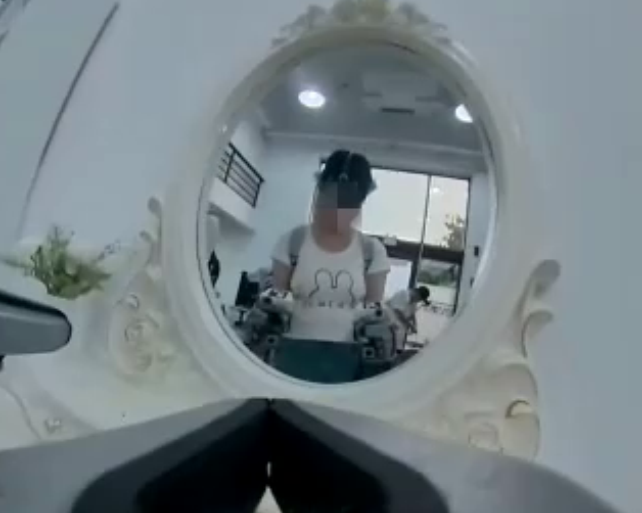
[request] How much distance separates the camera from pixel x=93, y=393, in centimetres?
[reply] 36.4 centimetres
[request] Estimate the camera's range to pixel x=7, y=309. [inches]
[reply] 5.6 inches
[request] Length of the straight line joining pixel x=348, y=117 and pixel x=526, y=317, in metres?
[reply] 0.406 metres
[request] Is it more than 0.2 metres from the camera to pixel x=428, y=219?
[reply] yes
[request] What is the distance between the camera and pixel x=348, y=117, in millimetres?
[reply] 508 millimetres
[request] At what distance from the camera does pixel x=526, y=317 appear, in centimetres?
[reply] 35.8 centimetres
